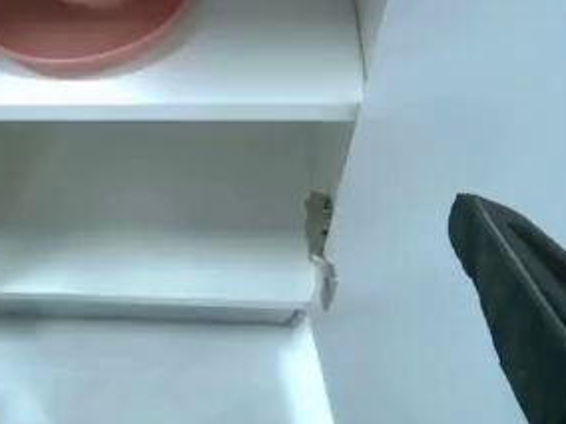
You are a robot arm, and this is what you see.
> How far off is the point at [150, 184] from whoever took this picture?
73.4cm
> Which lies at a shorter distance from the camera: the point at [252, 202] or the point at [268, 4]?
the point at [268, 4]
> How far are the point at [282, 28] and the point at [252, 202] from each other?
24.9cm
